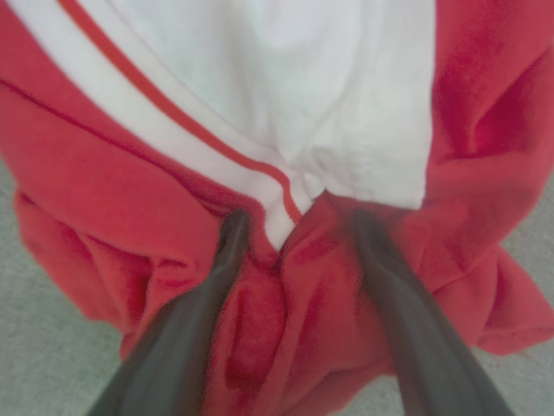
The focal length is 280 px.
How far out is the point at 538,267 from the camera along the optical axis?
0.100m

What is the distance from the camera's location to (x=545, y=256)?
0.099m

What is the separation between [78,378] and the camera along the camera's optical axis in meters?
0.108

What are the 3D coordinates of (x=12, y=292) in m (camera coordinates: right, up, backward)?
(-0.089, -0.028, -0.102)

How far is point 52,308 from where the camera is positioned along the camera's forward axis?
10.2cm

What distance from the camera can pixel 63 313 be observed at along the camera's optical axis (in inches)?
4.03

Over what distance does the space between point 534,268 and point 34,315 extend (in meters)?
0.185

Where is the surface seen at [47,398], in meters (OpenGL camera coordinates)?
(-0.085, -0.070, -0.110)

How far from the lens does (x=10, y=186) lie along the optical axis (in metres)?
0.095

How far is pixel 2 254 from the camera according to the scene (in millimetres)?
99

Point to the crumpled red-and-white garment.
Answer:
(118,190)

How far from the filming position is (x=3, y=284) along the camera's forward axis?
101mm
